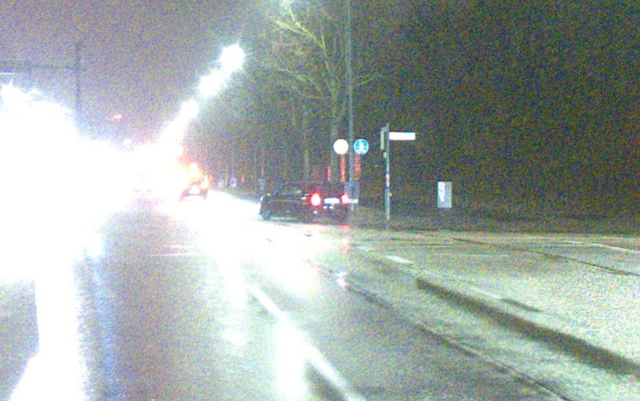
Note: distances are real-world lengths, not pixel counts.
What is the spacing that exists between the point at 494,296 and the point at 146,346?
6140 mm

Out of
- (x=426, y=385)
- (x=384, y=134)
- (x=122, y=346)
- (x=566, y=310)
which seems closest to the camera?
(x=426, y=385)

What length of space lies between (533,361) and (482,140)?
193 ft

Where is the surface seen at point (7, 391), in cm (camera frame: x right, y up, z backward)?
(-233, -136, -884)

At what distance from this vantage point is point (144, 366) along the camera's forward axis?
32.8 feet

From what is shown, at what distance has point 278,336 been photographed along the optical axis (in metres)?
12.1

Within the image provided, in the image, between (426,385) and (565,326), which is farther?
(565,326)

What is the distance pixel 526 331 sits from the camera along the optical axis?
1266 cm

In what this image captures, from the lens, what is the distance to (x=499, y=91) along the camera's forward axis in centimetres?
6653

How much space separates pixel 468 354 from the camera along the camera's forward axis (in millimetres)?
11223

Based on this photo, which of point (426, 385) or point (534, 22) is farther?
point (534, 22)

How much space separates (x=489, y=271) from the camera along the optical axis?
19970mm

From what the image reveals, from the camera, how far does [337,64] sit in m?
58.6

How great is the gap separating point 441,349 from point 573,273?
30.0 ft

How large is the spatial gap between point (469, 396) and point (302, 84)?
4471cm

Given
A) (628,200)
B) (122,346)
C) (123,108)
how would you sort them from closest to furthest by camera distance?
(122,346) < (123,108) < (628,200)

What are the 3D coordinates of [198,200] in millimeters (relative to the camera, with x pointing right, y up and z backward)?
(-7818, 15, -77157)

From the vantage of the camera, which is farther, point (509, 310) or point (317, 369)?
point (509, 310)

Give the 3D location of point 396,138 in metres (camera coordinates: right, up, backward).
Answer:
(2.87, 2.27, -46.77)

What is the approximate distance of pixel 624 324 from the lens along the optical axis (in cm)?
1359

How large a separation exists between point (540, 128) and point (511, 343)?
54.4 metres

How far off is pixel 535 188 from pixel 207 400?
48470 mm

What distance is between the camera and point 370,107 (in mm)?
53283
